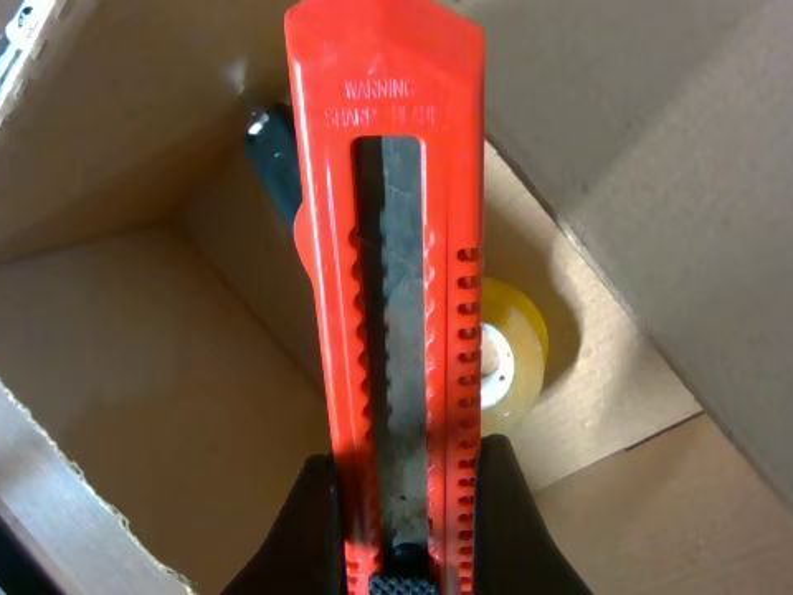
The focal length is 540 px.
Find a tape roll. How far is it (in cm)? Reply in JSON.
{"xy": [514, 341], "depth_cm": 18.0}
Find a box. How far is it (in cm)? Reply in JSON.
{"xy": [108, 265], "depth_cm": 18.4}
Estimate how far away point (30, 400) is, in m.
0.143
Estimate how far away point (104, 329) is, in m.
0.170
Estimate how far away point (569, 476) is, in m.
0.209
